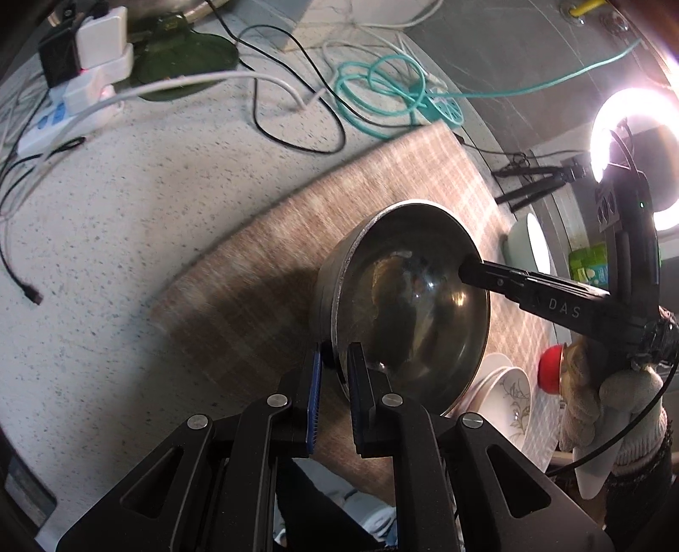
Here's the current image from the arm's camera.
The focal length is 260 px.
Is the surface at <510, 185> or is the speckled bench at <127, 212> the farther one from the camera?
The surface at <510, 185>.
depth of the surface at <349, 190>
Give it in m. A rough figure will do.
About 0.22 meters.
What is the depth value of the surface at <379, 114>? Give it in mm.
About 306 millimeters.
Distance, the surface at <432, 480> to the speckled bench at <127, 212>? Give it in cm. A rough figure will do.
About 24 centimeters.
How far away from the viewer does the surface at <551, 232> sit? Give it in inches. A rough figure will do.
About 17 inches.
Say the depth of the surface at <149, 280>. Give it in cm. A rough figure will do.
About 16 centimeters.
